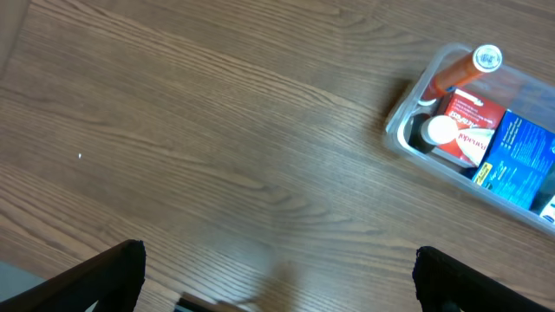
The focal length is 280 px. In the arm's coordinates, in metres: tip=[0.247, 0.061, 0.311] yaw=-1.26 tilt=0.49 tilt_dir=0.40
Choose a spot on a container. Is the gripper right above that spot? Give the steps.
Container: at (512, 87)
Going straight down, the gripper lands at: (287, 187)
Error right in the image: about 0.268 m
Error up in the image: about 0.127 m
Image right, in the arm's axes = (cos(yaw), sin(yaw)) = (cos(-1.26), sin(-1.26)) = (0.306, -0.952)
Image up, in the arm's axes = (-sin(yaw), cos(yaw)) = (0.952, 0.306)
Move = error right * image right + error up * image up = 0.268 * (0.306, -0.952) + 0.127 * (0.952, 0.306) = (0.203, -0.216) m
Goal = tip + move = (0.247, 0.061) + (0.203, -0.216) = (0.450, -0.155) m
Length of the move = sqrt(0.203^2 + (-0.216)^2) = 0.296 m
Lined up (within 0.02 m)? 0.296 >= 0.02, so no
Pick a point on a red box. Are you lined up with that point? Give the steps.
Red box: at (477, 113)
Going straight down, the gripper lands at: (287, 187)
Error right in the image: about 0.248 m
Error up in the image: about 0.103 m
Image right, in the arm's axes = (cos(yaw), sin(yaw)) = (cos(-1.26), sin(-1.26)) = (0.306, -0.952)
Image up, in the arm's axes = (-sin(yaw), cos(yaw)) = (0.952, 0.306)
Move = error right * image right + error up * image up = 0.248 * (0.306, -0.952) + 0.103 * (0.952, 0.306) = (0.174, -0.205) m
Goal = tip + move = (0.247, 0.061) + (0.174, -0.205) = (0.421, -0.144) m
Length of the move = sqrt(0.174^2 + (-0.205)^2) = 0.269 m
Lined up (within 0.02 m)? 0.269 >= 0.02, so no
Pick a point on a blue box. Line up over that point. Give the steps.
Blue box: at (519, 159)
Going straight down, the gripper lands at: (287, 187)
Error right in the image: about 0.297 m
Error up in the image: about 0.043 m
Image right, in the arm's axes = (cos(yaw), sin(yaw)) = (cos(-1.26), sin(-1.26)) = (0.306, -0.952)
Image up, in the arm's axes = (-sin(yaw), cos(yaw)) = (0.952, 0.306)
Move = error right * image right + error up * image up = 0.297 * (0.306, -0.952) + 0.043 * (0.952, 0.306) = (0.132, -0.270) m
Goal = tip + move = (0.247, 0.061) + (0.132, -0.270) = (0.379, -0.209) m
Length of the move = sqrt(0.132^2 + (-0.270)^2) = 0.301 m
Lined up before moving (within 0.02 m)? 0.301 >= 0.02, so no
